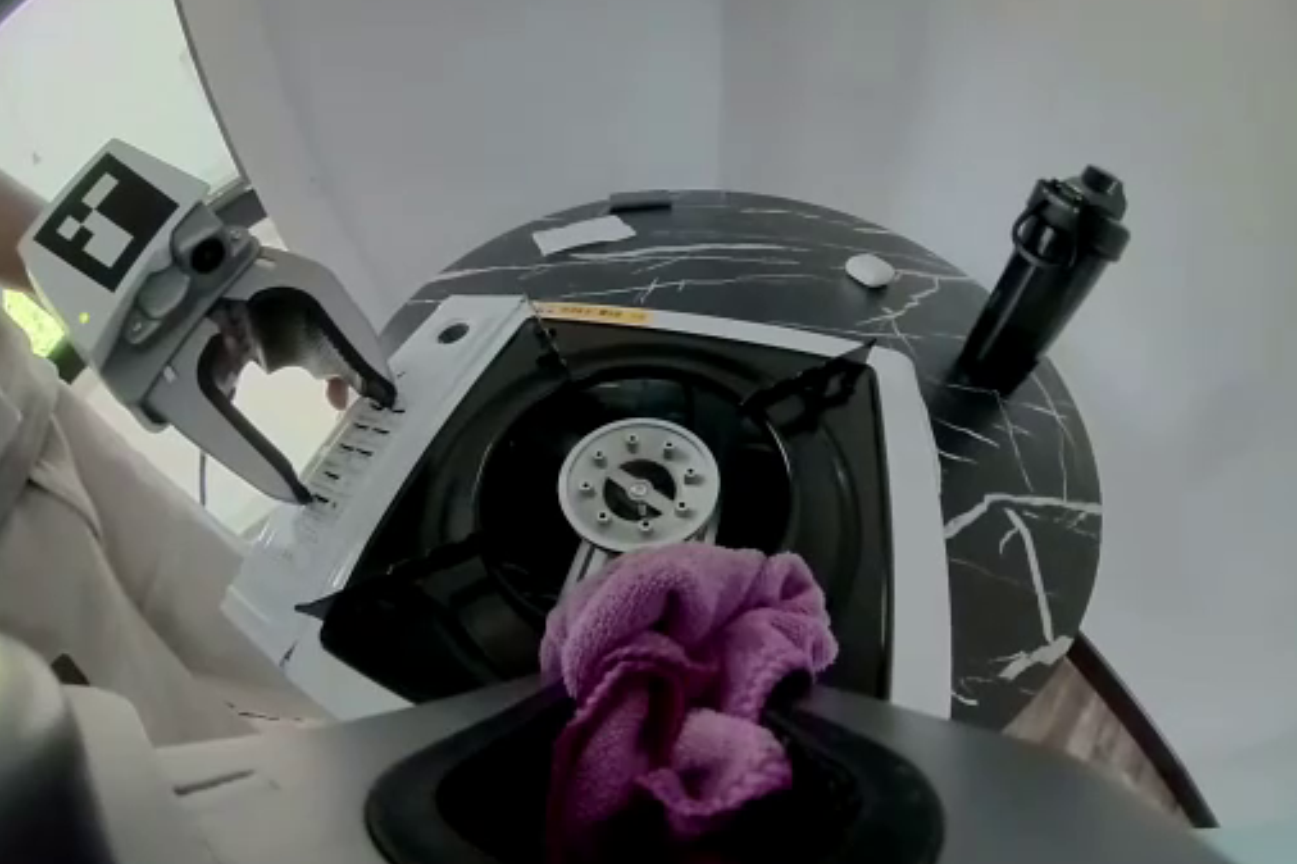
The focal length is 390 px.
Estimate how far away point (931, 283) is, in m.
0.403
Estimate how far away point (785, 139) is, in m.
0.707
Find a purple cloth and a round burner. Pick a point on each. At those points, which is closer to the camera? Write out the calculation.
Purple cloth: at (667, 649), depth: about 8.5 cm
Round burner: at (657, 485), depth: about 16.9 cm
Compare the depths: 8.5 < 16.9
Answer: purple cloth
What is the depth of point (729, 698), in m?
0.082
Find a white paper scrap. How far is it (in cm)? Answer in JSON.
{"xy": [593, 229], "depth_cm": 49.3}
